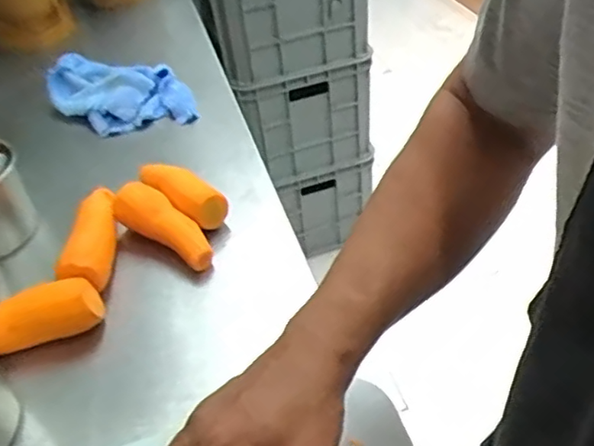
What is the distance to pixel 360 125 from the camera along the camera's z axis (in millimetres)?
1463

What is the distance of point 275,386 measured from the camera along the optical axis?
0.319m

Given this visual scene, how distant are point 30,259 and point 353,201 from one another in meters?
1.074

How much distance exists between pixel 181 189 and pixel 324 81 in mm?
808

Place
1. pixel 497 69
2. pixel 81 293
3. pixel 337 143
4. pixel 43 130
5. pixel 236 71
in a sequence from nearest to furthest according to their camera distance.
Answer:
1. pixel 497 69
2. pixel 81 293
3. pixel 43 130
4. pixel 236 71
5. pixel 337 143

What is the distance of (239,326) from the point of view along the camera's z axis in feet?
1.739

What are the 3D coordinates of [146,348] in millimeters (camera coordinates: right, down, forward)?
(-128, 107, 503)

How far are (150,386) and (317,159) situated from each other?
3.409 ft

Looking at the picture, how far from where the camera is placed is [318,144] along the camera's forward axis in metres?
1.438

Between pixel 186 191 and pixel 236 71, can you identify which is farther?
pixel 236 71

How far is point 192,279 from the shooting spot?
1.829 feet

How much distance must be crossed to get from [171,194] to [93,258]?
4.21 inches

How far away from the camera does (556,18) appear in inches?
11.25

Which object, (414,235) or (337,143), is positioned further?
(337,143)

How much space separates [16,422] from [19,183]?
0.892 ft

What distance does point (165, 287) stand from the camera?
55.3 centimetres

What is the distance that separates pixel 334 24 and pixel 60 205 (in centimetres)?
76.9

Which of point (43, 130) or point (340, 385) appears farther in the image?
point (43, 130)

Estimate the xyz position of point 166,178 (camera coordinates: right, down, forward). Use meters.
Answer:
(-0.138, -0.047, 0.625)

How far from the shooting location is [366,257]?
366 mm

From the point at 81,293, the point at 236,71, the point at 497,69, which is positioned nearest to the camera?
the point at 497,69

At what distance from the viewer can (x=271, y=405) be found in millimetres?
311

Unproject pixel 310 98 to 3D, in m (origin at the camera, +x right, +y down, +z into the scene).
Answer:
(0.031, -0.287, 1.354)
